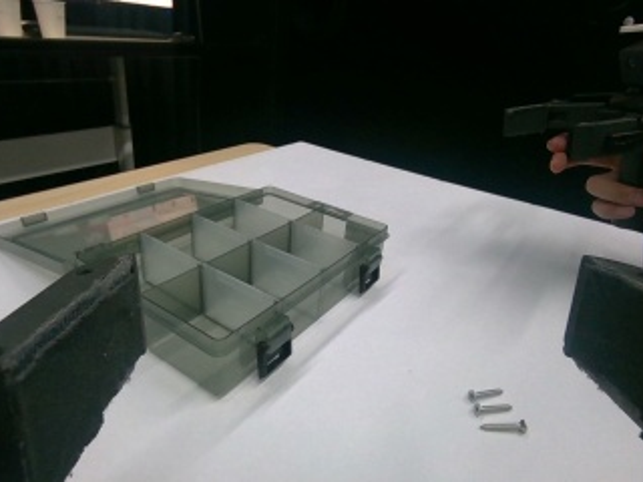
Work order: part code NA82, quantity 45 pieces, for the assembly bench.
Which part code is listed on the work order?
Part code NA82
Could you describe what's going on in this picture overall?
An open, see-through grey plastic case with divided compartments sits on a white tabletop, with three small metal screws lying nearby. Dark gripper jaws come in from the left and right edges, and a hand is partly visible by a black device at the upper right. The background is mostly dark.
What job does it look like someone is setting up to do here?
Probably sorting small hardware
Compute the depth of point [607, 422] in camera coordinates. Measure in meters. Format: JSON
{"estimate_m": 0.251}
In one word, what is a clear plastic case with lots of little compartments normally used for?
Storage
